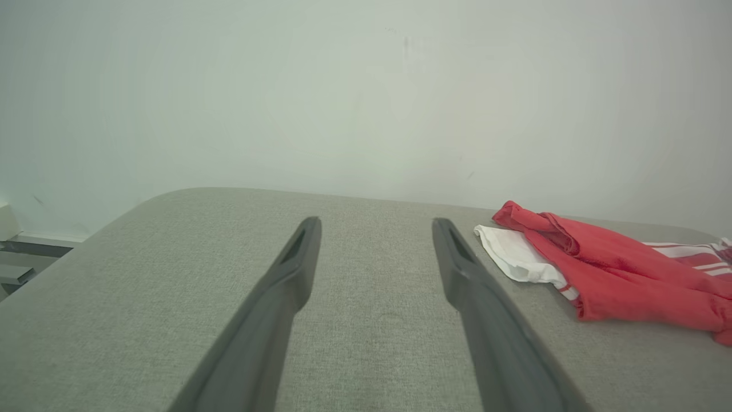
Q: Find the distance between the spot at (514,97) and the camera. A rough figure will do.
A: 543 mm.
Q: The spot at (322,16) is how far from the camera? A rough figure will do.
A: 482 mm.
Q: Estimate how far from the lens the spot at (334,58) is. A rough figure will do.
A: 512 mm.
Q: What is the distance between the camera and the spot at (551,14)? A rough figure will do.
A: 479 mm.
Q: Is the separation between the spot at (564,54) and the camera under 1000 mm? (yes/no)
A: Yes.
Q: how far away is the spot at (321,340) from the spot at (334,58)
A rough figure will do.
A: 499 mm.
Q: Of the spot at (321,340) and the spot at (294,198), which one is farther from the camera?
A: The spot at (294,198).
